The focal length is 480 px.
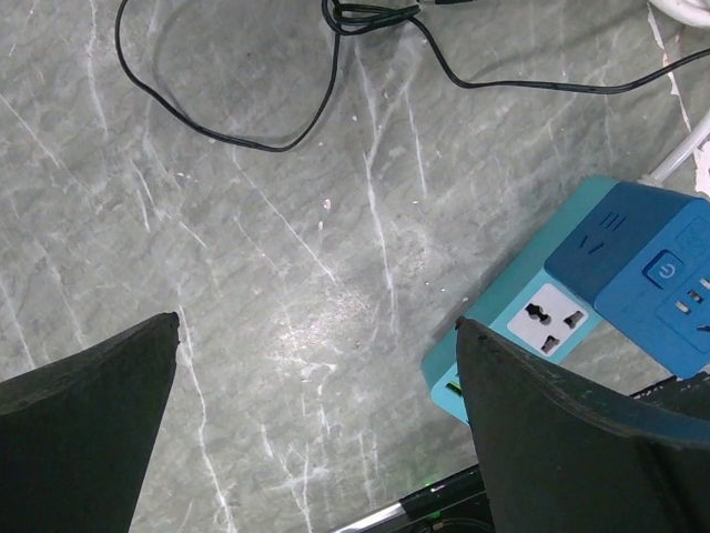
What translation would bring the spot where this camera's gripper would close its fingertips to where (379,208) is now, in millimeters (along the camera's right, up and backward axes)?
(26, 52, -128)

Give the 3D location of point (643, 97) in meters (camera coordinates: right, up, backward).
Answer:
(0.155, 0.091, -0.262)

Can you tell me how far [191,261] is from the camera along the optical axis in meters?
0.282

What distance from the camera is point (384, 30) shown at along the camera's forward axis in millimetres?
247

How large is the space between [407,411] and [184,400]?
0.149m

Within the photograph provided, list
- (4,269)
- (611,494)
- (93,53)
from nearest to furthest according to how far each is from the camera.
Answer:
1. (611,494)
2. (93,53)
3. (4,269)

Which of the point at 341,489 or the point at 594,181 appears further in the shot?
the point at 341,489

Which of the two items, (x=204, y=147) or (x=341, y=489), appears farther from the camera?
(x=341, y=489)

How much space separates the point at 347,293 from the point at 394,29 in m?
0.148

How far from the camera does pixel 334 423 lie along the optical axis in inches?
12.68

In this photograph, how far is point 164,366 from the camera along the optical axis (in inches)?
5.37

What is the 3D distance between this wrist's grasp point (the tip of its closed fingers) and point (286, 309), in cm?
14.9

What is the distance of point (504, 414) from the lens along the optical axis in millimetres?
108

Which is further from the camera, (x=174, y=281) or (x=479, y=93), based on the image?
(x=174, y=281)

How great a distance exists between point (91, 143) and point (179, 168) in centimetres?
5.0

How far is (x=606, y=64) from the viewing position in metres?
0.256

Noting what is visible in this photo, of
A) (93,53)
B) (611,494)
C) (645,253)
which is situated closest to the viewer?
(611,494)

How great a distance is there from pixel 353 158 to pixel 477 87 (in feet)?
0.248

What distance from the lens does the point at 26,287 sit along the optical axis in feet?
0.931

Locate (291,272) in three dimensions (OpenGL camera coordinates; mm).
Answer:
(-39, -4, -287)

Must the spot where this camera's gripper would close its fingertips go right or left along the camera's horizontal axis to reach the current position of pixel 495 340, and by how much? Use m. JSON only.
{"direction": "right", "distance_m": 0.047}

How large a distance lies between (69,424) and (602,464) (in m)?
0.091

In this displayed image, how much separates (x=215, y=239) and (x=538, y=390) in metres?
0.225

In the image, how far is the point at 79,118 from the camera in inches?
10.01

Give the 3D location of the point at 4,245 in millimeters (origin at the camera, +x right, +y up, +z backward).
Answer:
(-210, 12, -275)

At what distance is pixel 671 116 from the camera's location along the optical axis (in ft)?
0.872

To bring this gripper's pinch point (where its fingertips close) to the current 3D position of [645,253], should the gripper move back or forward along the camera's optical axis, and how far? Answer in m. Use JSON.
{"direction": "forward", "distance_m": 0.047}
